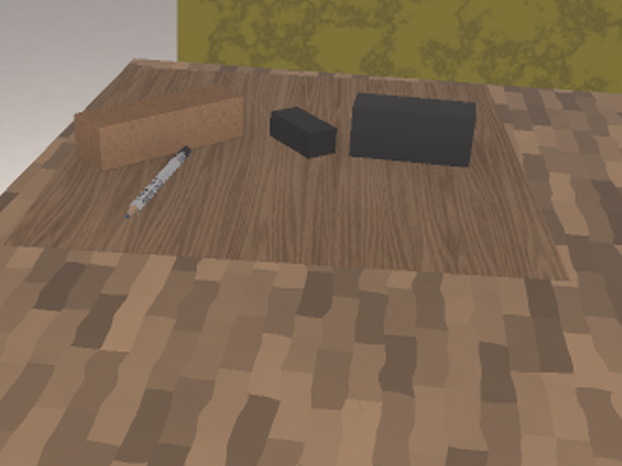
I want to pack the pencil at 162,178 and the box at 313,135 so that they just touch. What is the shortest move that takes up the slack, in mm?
91 mm
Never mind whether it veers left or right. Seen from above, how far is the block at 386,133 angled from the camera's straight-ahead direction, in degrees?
83°
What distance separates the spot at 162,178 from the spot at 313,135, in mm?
150 mm
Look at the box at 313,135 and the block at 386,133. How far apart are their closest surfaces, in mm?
13 mm
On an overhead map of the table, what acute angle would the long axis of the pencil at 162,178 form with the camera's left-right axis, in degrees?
78°
